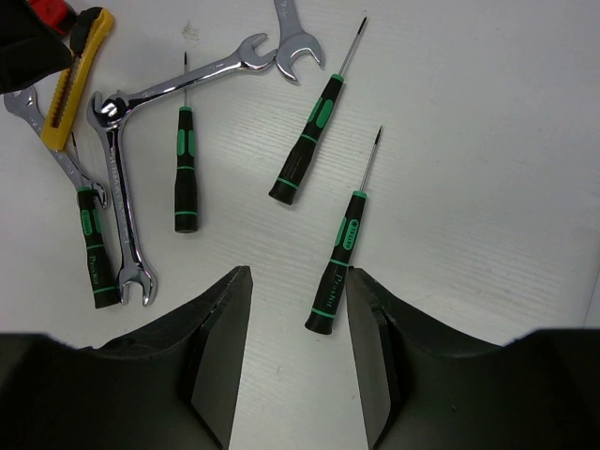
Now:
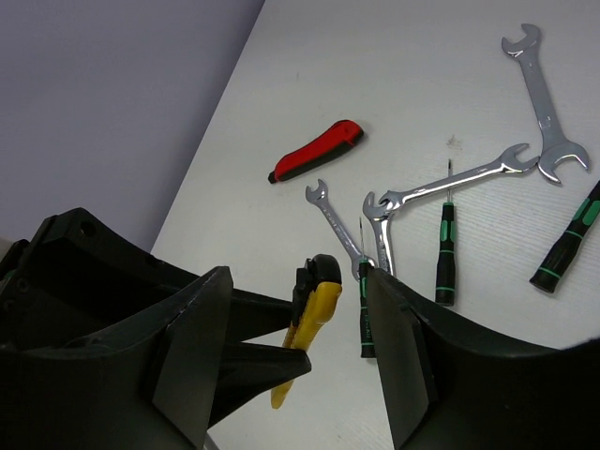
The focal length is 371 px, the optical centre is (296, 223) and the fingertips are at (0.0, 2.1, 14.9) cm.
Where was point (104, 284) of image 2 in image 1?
out of view
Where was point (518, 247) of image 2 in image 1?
[259, 157]
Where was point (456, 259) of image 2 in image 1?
[196, 176]
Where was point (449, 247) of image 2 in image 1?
[188, 163]
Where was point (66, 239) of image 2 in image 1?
out of view
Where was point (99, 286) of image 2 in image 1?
out of view
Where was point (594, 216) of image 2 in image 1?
[327, 116]
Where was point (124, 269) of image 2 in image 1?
out of view
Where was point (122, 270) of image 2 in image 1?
out of view
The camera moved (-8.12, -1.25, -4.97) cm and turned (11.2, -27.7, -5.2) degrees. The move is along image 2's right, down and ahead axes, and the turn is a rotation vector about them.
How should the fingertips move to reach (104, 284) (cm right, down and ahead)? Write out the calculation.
Same point in image 1: out of view, so can't triangulate
Depth by eye ≈ 16.2 cm
Right of the camera = (x - centre x) * depth / focal length = (104 - 296) * 16.2 / 371 = -8.4 cm
Down from the camera = (y - centre y) * depth / focal length = (284 - 223) * 16.2 / 371 = 2.7 cm
From the fingertips = (right, down, depth) - fingertips = (-8.4, 2.7, 16.2) - (0.0, 2.1, 14.9) = (-8.4, 0.6, 1.3) cm
Between the fingers? no
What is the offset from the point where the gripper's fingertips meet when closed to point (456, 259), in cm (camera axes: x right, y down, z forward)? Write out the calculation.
Same point in image 1: (196, 176)
Lens distortion: small
Without the rotation = (196, 176) rotated by (-11.2, 27.7, 5.2) degrees = (381, 250)
Disparity in x = 381 - 456 = -75 px
Pixels from centre = 381 - 296 = 85 px
Depth = (focal length * move right - pixels from centre * move ahead) / disparity = (371 * (-8.12) - 85 * (-4.97)) / (-75) = (-3012.52 - (-422.45)) / (-75) = -2590.07 / (-75) = 34.5 cm
Right of the camera = (x - centre x) * depth / focal length = (456 - 296) * 34.5 / 371 = 14.9 cm
Down from the camera = (y - centre y) * depth / focal length = (259 - 223) * 34.5 / 371 = 3.3 cm
From the fingertips = (right, down, depth) - fingertips = (14.9, 3.3, 34.5) - (0.0, 2.1, 14.9) = (14.9, 1.2, 19.6) cm
Between the fingers? no
